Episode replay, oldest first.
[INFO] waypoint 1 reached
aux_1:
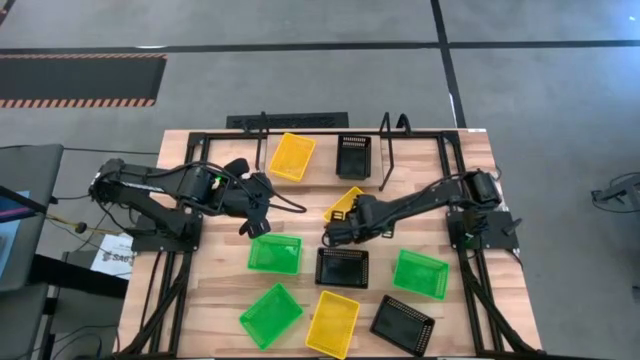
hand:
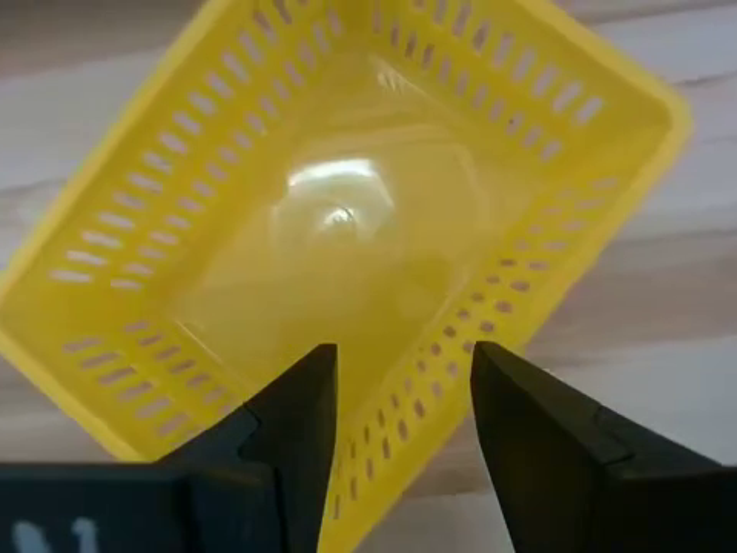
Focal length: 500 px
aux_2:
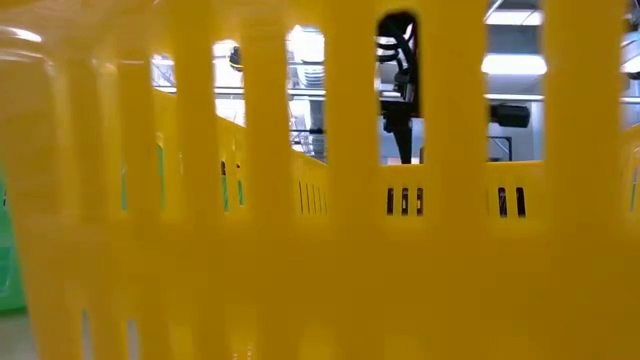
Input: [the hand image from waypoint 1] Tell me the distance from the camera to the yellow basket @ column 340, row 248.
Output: roughly 7.2 inches
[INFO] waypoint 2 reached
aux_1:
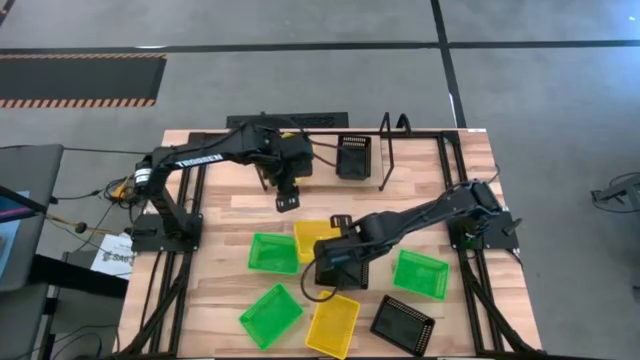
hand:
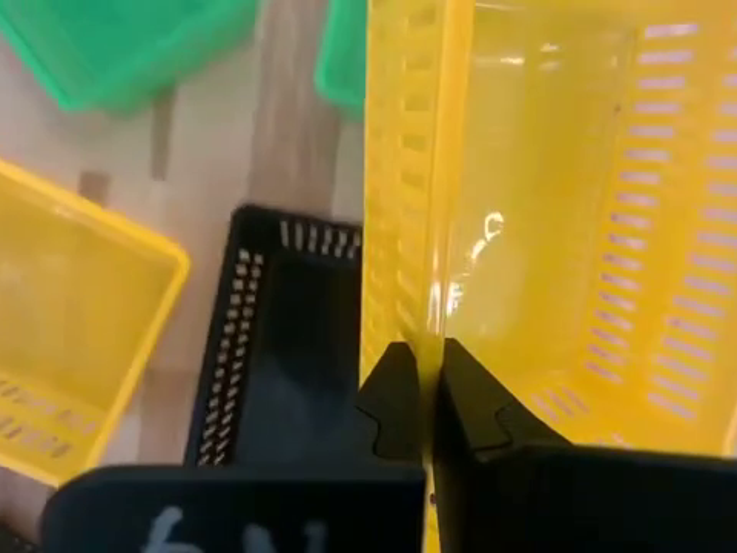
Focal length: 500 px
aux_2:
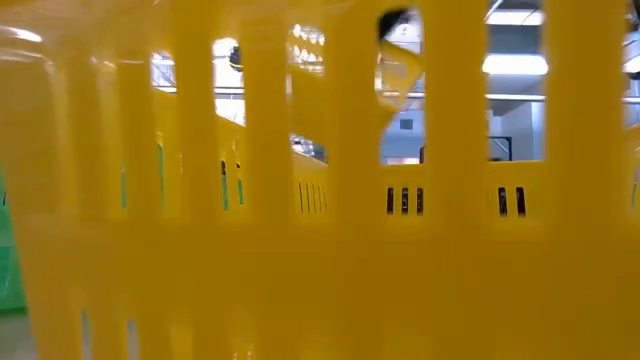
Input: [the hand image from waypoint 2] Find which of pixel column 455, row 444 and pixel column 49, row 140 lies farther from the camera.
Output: pixel column 49, row 140
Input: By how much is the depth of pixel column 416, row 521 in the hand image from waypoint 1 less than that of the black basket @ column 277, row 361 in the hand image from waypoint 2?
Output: 3.4 inches
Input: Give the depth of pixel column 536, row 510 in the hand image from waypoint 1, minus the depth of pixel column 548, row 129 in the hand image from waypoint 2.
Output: -3.5 inches
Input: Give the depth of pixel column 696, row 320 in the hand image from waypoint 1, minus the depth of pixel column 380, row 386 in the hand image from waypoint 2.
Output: 3.6 inches
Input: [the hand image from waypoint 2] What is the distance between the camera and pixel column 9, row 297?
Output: roughly 10.1 inches
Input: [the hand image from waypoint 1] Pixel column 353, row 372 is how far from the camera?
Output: roughly 7.1 inches
